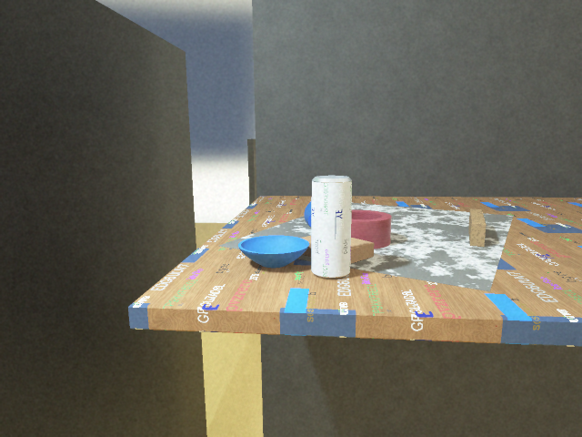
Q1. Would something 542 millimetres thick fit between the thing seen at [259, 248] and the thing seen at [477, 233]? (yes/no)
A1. no

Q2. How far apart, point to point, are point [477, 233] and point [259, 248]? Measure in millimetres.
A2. 370 millimetres

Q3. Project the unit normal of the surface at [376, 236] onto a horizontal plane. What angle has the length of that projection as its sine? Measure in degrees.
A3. 90 degrees

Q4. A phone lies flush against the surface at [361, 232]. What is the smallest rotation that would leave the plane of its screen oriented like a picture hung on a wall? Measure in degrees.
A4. 0 degrees

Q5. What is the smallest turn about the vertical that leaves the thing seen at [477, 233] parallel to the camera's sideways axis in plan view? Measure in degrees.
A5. 68 degrees

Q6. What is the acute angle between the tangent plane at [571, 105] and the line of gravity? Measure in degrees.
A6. 0 degrees

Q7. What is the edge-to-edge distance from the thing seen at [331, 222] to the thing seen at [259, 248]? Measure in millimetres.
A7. 14 millimetres

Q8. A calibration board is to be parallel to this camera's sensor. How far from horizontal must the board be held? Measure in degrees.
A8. 79 degrees

